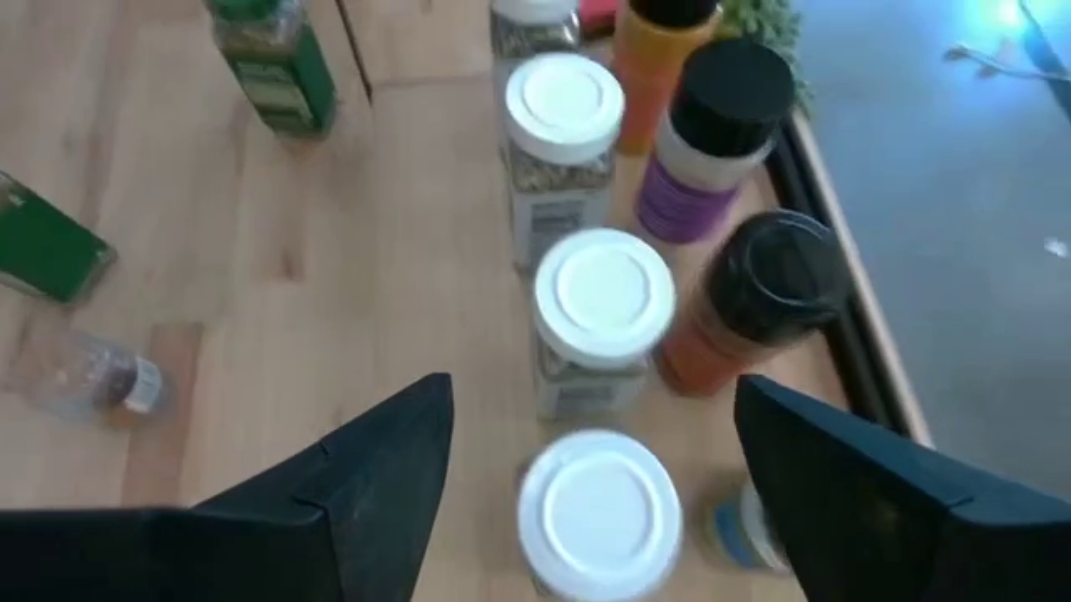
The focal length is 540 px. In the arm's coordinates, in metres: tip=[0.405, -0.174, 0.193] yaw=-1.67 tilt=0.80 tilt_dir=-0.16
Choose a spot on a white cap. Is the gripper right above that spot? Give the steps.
White cap: pixel (599, 527)
Spot straight below the gripper: (571, 441)
Gap right in the picture ≈ 0.006 m
Gap up in the picture ≈ -0.022 m
Picture right, in the arm's axes = (cos(yaw), sin(yaw)) = (cos(-1.67), sin(-1.67)) = (-0.099, -0.995)
Picture up, in the arm's axes = (-sin(yaw), cos(yaw)) = (0.995, -0.099)
Move = gap right × picture right + gap up × picture up = 0.006 × (-0.099, -0.995) + (-0.022) × (0.995, -0.099) = (-0.022, -0.004) m
Target = tip + move = (0.405, -0.174) + (-0.022, -0.004) = (0.383, -0.178) m
Distance to move = √((-0.022)² + (-0.004)²) = 0.022 m
Lined up (within 0.02 m)? 0.022 ≥ 0.02, so no
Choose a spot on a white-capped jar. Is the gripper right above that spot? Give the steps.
White-capped jar: pixel (604, 303)
Spot straight below the gripper: (571, 441)
Gap right in the picture ≈ 0.010 m
Gap up in the picture ≈ 0.042 m
Picture right, in the arm's axes = (cos(yaw), sin(yaw)) = (cos(-1.67), sin(-1.67)) = (-0.099, -0.995)
Picture up, in the arm's axes = (-sin(yaw), cos(yaw)) = (0.995, -0.099)
Move = gap right × picture right + gap up × picture up = 0.010 × (-0.099, -0.995) + 0.042 × (0.995, -0.099) = (0.041, -0.014) m
Target = tip + move = (0.405, -0.174) + (0.041, -0.014) = (0.446, -0.188) m
Distance to move = √(0.041² + (-0.014)²) = 0.043 m
Lined up (within 0.02 m)? 0.043 ≥ 0.02, so no
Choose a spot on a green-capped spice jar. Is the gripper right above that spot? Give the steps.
Green-capped spice jar: pixel (265, 39)
Spot straight below the gripper: (571, 441)
Gap right in the picture ≈ -0.162 m
Gap up in the picture ≈ 0.230 m
Picture right, in the arm's axes = (cos(yaw), sin(yaw)) = (cos(-1.67), sin(-1.67)) = (-0.099, -0.995)
Picture up, in the arm's axes = (-sin(yaw), cos(yaw)) = (0.995, -0.099)
Move = gap right × picture right + gap up × picture up = -0.162 × (-0.099, -0.995) + 0.230 × (0.995, -0.099) = (0.245, 0.138) m
Target = tip + move = (0.405, -0.174) + (0.245, 0.138) = (0.650, -0.036) m
Distance to move = √(0.245² + 0.138²) = 0.281 m
Lined up (within 0.02 m)? 0.281 ≥ 0.02, so no
